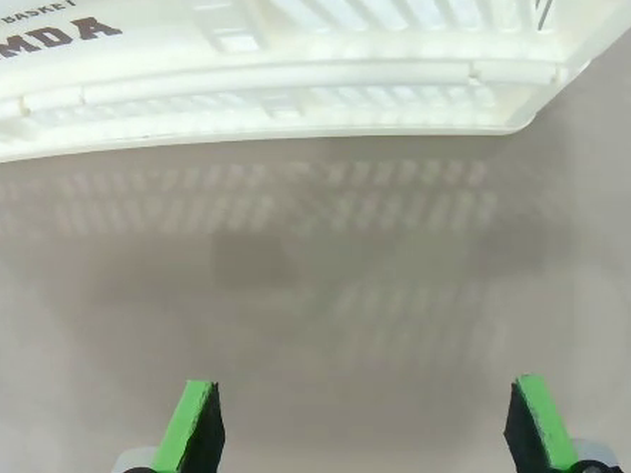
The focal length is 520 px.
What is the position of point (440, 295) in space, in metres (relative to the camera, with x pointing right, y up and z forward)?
(0.059, -0.028, 0.238)

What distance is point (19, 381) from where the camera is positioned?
26.2cm

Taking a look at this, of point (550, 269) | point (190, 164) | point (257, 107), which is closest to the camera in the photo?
point (257, 107)

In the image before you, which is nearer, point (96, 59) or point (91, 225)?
point (96, 59)

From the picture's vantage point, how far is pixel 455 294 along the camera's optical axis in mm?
237

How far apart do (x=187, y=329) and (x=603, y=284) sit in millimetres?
210

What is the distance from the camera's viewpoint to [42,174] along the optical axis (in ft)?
0.86

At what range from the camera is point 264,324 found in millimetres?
247

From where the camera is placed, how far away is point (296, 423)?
9.57 inches

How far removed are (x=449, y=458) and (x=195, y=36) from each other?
0.22 metres

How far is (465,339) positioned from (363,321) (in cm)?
4.9

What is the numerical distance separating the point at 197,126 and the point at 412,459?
0.19 meters

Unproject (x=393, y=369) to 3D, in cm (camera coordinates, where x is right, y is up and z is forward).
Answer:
(3.7, -6.3, 23.9)

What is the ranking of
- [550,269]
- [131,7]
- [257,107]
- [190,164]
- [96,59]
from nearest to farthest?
[131,7]
[96,59]
[257,107]
[550,269]
[190,164]

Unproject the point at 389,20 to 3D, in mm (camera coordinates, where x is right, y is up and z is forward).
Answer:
(20, 59, 133)

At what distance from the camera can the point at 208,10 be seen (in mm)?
120

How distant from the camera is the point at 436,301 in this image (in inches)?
9.37

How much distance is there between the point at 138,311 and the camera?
0.25 meters

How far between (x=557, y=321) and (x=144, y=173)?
0.724 ft

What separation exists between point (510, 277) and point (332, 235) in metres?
0.09

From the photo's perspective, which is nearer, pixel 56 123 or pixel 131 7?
pixel 131 7

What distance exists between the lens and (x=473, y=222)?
237 mm

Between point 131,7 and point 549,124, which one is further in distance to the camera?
point 549,124
